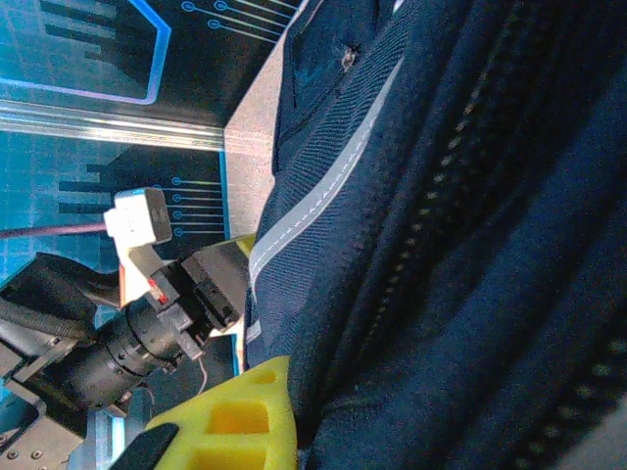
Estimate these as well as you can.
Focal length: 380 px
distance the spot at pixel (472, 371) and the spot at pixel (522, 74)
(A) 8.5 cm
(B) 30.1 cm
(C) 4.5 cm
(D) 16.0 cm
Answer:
(C) 4.5 cm
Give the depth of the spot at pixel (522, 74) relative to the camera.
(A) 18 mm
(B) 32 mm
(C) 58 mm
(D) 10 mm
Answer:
(C) 58 mm
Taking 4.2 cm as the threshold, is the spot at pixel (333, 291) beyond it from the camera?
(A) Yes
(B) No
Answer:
(A) Yes
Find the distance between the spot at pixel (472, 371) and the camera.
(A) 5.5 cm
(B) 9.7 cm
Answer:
(A) 5.5 cm
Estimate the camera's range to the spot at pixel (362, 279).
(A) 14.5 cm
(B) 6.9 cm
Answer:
(B) 6.9 cm
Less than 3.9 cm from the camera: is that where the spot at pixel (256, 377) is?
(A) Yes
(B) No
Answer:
(B) No
